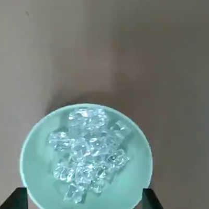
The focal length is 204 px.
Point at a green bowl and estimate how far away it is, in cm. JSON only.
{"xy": [59, 204], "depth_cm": 23.5}
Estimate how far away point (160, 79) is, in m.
0.235
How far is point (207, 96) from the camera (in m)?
0.241
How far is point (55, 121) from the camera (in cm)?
22.2
